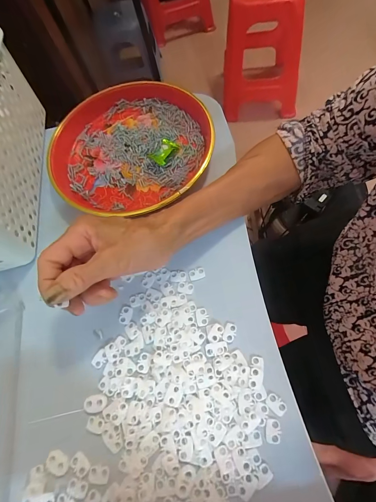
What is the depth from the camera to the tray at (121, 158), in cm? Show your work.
Edge pixels: (48, 148), (213, 148)
Physical size across the view ≈ 22.8 cm
Size in pixels = 213 - 48 = 165 px
Focal length ≈ 270 px
Distance from the camera = focal length · physical size / size in pixels = 270 · 22.8 / 165 = 37.3 cm
